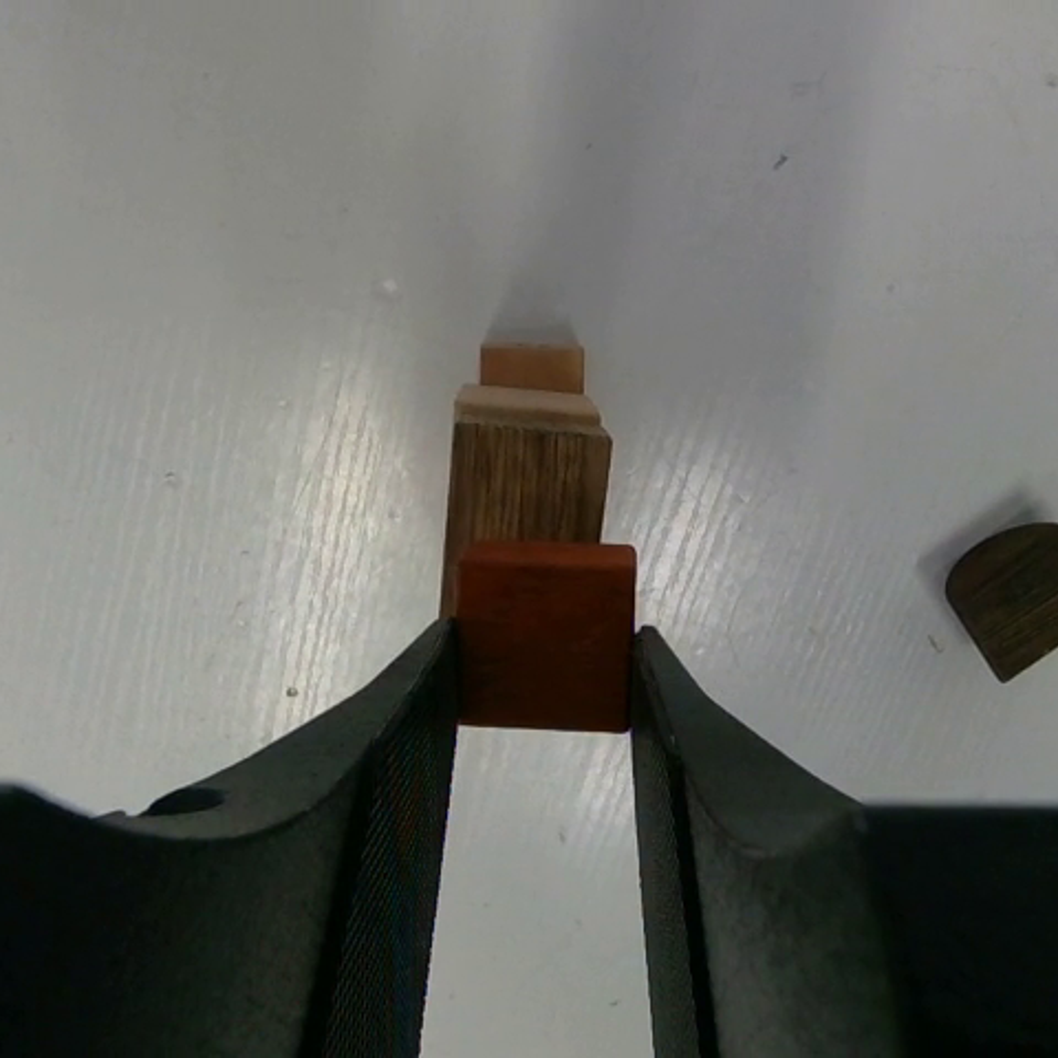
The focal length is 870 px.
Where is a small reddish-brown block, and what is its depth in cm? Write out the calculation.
Position in the image: (545, 616)
Endpoints: (540, 729), (548, 544)
Apparent size = sqrt((548 - 540)**2 + (729 - 544)**2) = 185 px
True size ~ 3.1 cm
Depth = focal length * true size / apparent size = 870 * 3.1 / 185 = 14.6 cm
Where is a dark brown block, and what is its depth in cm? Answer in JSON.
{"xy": [1026, 589], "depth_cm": 22.2}
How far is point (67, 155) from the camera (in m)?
0.192
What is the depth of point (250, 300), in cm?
20.3
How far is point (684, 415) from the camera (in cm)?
21.9
